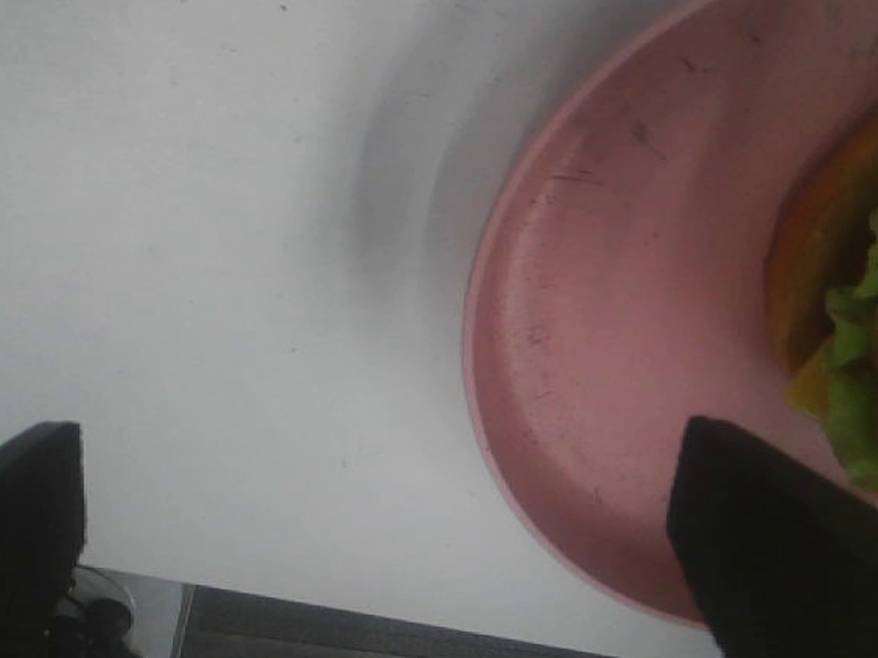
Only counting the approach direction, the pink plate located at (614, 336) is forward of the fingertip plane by 12 cm.
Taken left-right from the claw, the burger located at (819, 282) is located 12 cm to the right.
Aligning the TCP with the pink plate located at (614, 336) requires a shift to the right.
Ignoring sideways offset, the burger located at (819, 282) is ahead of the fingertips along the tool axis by 9 cm.
